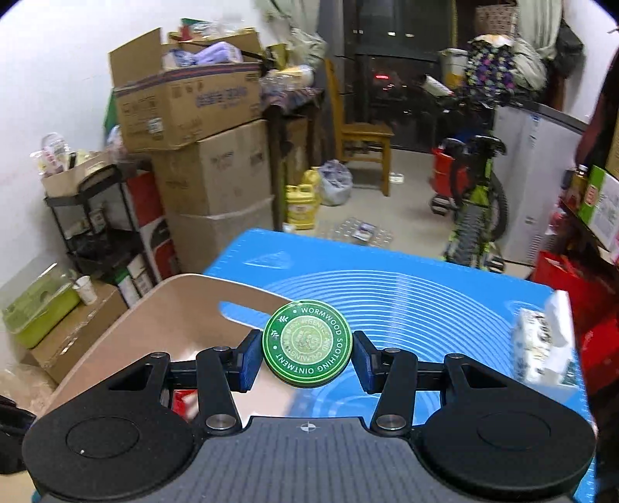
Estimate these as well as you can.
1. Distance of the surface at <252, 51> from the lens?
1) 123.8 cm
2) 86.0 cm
2) 86.0 cm
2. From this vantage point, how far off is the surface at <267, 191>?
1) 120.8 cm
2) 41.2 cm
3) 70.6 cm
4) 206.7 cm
1) 120.8 cm
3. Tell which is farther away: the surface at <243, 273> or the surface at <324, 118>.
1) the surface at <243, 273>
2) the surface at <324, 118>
2) the surface at <324, 118>
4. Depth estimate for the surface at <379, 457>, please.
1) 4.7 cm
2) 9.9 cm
1) 4.7 cm
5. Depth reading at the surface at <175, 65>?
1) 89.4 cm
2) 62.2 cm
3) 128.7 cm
2) 62.2 cm
